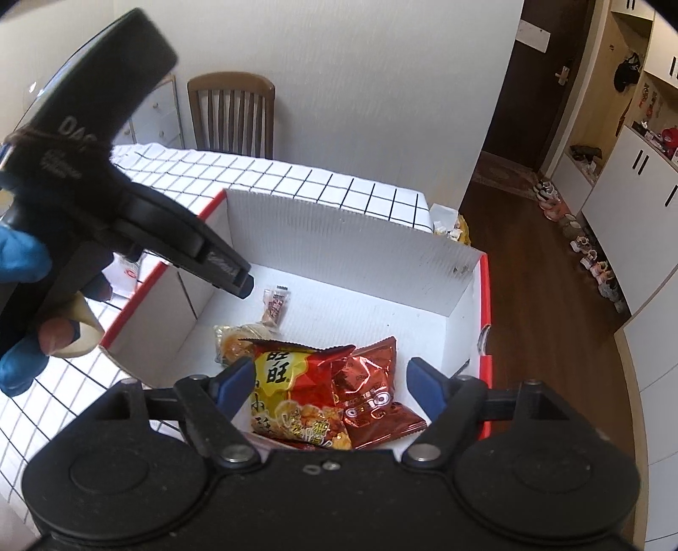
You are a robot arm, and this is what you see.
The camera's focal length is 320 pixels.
The distance from the camera to point (296,129) is 45.9 in.
Measured point to point, point (382,146) and point (522,315) are 40.6 in apart.
Looking through the camera, point (354,207) is about 19.2 in away.
Straight-line distance, point (296,129) to point (83,254): 48.5 in.
The Euclidean distance from point (354,207) to point (382,229) measures 7.7 in.
The camera is separated from point (522,315) by 53.3 in.
